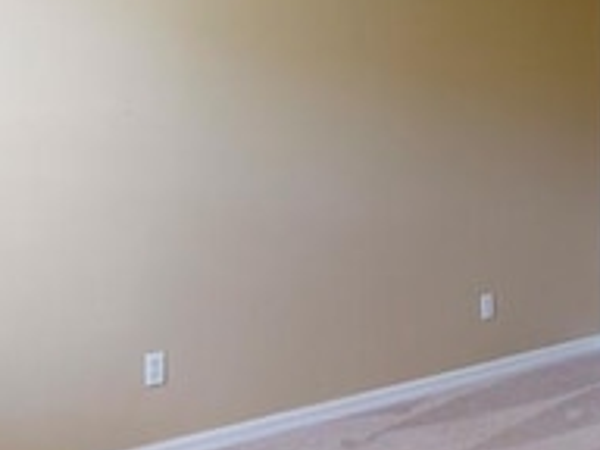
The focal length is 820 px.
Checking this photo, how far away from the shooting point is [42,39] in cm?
279

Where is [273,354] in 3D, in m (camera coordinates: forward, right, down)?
(3.39, -0.08, 0.50)

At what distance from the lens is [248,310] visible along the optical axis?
3.32 metres

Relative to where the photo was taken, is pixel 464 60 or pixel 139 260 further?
pixel 464 60

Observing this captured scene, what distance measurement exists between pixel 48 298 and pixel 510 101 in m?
2.26

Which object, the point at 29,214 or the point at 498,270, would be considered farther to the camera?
the point at 498,270

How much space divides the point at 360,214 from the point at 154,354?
1.01m

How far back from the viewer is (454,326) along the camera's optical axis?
3.84 m

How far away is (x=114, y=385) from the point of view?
10.1ft

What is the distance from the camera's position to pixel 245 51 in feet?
10.3

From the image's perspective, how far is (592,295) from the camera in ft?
14.0

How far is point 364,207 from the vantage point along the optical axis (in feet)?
11.6

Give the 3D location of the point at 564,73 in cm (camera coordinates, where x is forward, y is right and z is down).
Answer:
(401, 137, -78)

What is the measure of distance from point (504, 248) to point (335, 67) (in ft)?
4.21

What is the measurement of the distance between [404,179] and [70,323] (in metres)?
1.50

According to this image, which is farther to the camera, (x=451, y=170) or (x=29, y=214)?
(x=451, y=170)

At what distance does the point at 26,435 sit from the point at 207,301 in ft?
2.41

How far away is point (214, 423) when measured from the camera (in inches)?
130

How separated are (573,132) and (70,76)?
2.52 m

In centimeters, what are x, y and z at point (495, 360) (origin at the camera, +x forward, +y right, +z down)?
(397, 96, 64)

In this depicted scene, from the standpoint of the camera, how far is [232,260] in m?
3.25
